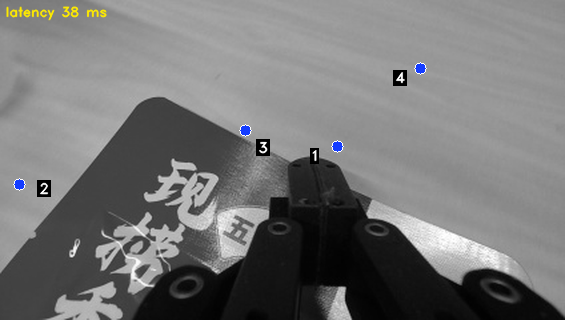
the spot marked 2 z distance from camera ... 119 millimetres
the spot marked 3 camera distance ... 130 millimetres
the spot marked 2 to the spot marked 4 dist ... 189 millimetres
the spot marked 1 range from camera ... 126 millimetres
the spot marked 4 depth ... 145 millimetres
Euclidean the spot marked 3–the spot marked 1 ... 41 millimetres
